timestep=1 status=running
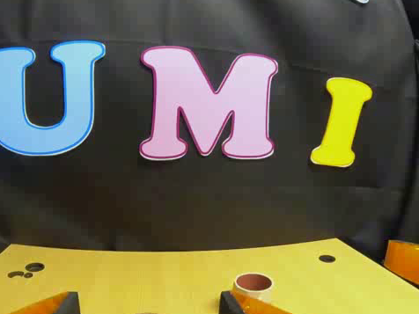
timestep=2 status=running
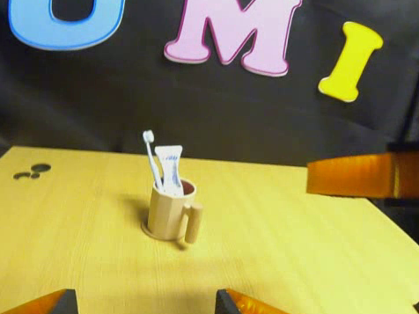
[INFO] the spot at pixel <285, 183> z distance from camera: 836 millimetres
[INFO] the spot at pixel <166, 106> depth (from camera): 750 millimetres
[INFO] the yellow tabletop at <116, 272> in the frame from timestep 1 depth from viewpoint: 628 millimetres
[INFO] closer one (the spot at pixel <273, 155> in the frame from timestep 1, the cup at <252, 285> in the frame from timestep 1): The cup at <252, 285> in the frame from timestep 1
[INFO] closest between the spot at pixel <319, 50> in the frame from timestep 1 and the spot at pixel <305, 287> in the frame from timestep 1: The spot at pixel <305, 287> in the frame from timestep 1
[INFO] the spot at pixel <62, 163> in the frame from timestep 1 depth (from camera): 638 millimetres
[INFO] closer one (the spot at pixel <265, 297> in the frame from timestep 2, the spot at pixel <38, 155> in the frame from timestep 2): The spot at pixel <265, 297> in the frame from timestep 2
